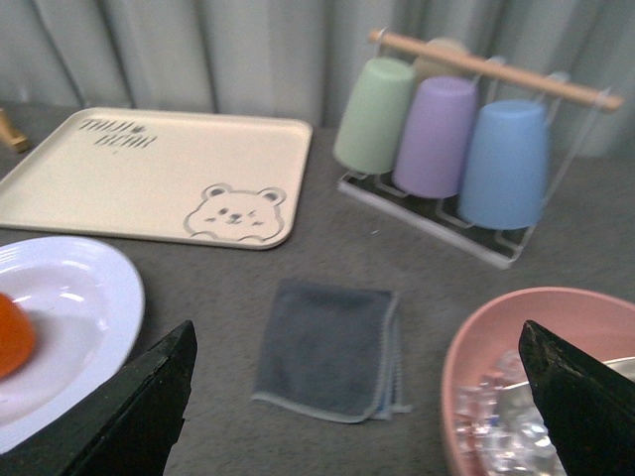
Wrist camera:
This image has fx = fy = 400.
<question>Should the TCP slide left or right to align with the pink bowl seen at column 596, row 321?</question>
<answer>Right.</answer>
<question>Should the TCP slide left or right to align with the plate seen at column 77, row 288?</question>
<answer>Left.</answer>
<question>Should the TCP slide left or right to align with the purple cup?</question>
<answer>Right.</answer>
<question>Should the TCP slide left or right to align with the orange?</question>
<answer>Left.</answer>
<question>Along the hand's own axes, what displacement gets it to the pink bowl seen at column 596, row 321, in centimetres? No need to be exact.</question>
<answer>Right 20cm, down 13cm, forward 15cm.</answer>
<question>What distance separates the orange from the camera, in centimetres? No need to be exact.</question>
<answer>~33cm.</answer>
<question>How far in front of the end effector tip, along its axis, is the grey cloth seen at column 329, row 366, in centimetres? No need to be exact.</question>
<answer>~17cm.</answer>
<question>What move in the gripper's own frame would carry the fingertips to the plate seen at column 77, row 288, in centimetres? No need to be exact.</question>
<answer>Left 25cm, down 17cm, forward 24cm.</answer>
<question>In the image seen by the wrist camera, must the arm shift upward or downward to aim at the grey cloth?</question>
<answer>Down.</answer>
